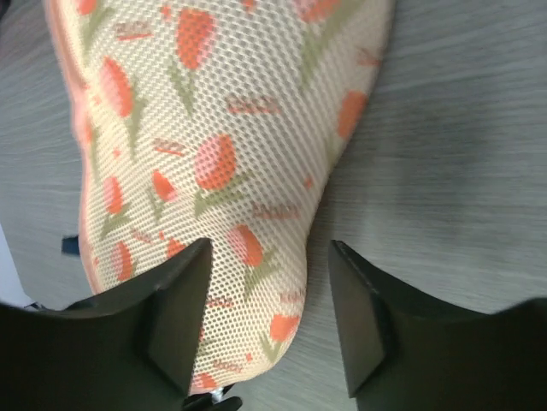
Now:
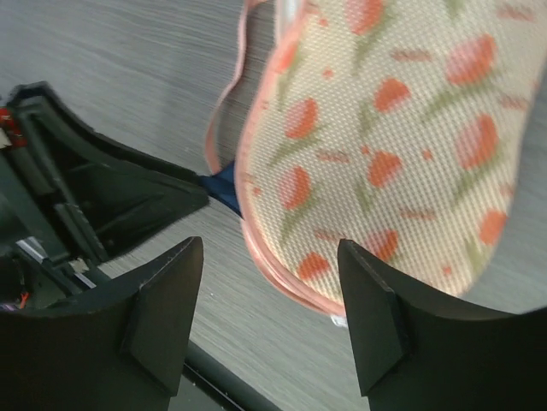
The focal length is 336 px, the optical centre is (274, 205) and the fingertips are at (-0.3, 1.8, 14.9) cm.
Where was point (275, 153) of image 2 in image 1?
[102, 225]
